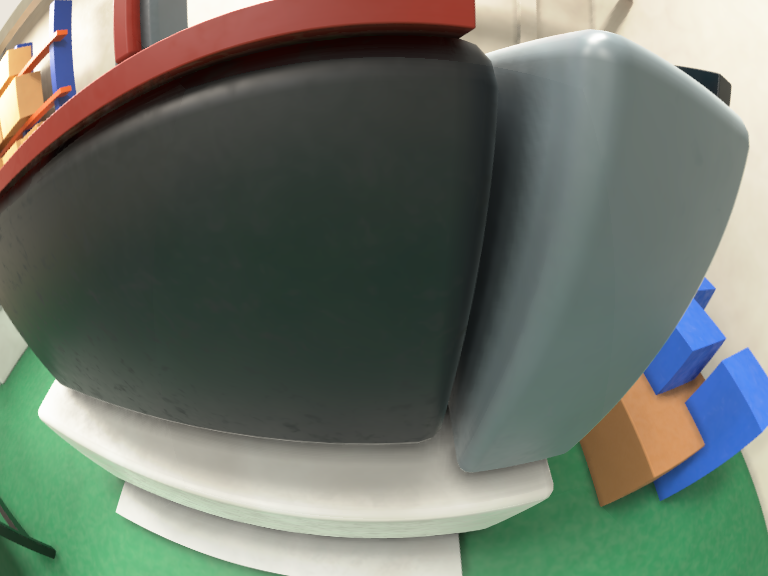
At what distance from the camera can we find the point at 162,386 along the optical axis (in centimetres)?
41.6

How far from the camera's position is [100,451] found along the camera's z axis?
44.0cm

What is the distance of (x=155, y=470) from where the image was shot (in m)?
0.443

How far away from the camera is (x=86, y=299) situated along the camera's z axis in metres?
0.289

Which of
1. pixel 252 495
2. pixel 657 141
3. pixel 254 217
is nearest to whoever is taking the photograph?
pixel 657 141

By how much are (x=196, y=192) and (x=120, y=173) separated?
101 mm

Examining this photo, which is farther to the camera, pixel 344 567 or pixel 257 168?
pixel 344 567

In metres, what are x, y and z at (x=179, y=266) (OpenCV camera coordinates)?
(-0.218, -0.023, 0.261)

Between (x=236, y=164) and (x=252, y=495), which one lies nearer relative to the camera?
(x=236, y=164)

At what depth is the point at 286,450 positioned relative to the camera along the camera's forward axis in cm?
53.2

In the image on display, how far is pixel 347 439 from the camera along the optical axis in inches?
19.53

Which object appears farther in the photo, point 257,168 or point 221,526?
point 221,526

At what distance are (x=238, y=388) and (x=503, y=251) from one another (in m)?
0.413

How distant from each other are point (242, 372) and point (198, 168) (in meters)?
0.280

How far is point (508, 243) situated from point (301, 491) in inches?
21.93

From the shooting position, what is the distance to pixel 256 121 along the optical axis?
183 mm

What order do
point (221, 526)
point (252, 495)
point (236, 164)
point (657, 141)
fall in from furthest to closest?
1. point (221, 526)
2. point (252, 495)
3. point (236, 164)
4. point (657, 141)

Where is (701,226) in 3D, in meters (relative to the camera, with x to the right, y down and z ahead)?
(0.294, -0.057, 0.152)

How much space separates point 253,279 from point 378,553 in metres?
0.960

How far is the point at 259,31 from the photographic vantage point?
127mm

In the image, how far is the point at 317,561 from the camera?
64.3 cm

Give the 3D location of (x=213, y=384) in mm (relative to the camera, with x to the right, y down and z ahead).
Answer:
(-270, 153, 395)

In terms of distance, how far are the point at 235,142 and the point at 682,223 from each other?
1.241 ft
